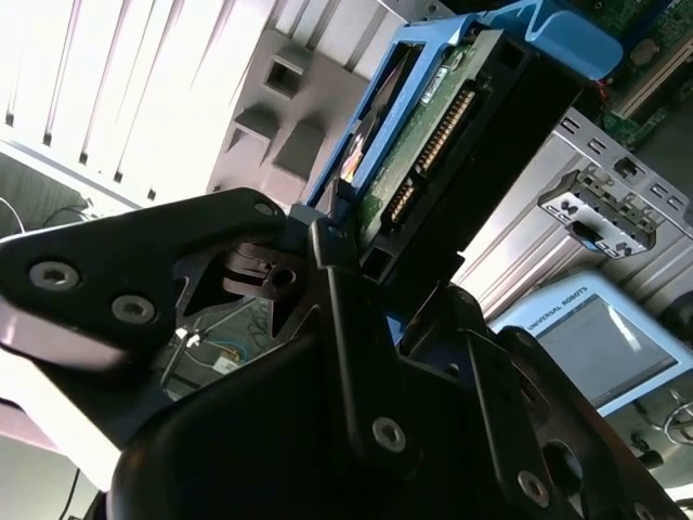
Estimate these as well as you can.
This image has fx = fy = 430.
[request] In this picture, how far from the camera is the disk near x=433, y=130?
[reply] In camera coordinates, the disk near x=433, y=130 has a depth of 0.116 m.
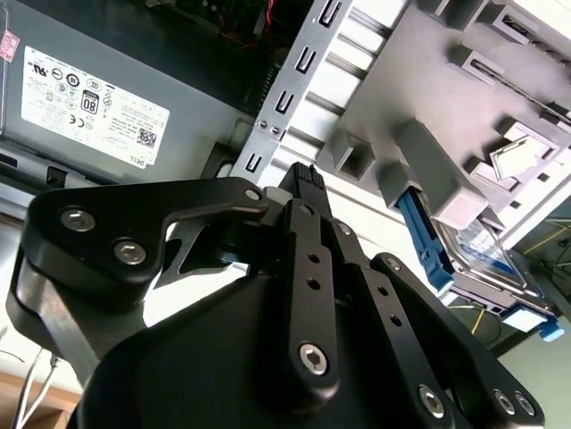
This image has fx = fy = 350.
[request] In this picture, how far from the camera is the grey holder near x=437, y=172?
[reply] In camera coordinates, the grey holder near x=437, y=172 has a depth of 0.266 m.
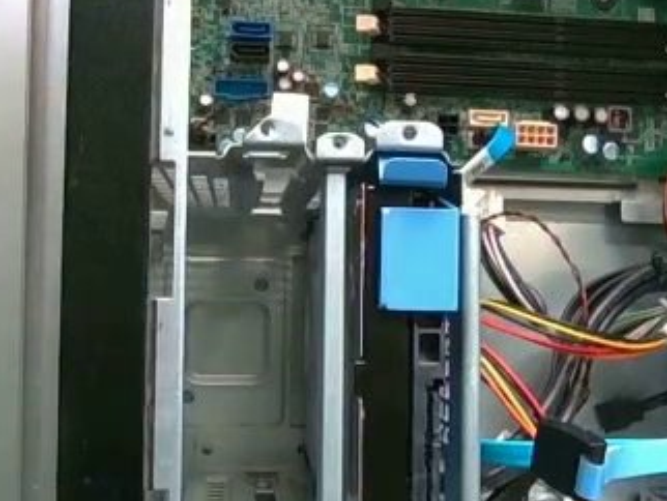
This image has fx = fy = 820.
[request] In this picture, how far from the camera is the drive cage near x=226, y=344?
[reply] In camera coordinates, the drive cage near x=226, y=344 has a depth of 0.356 m.
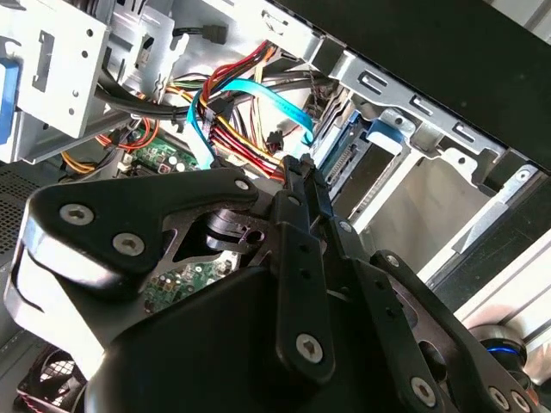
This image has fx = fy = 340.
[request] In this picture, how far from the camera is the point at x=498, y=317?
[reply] In camera coordinates, the point at x=498, y=317 has a depth of 0.385 m.
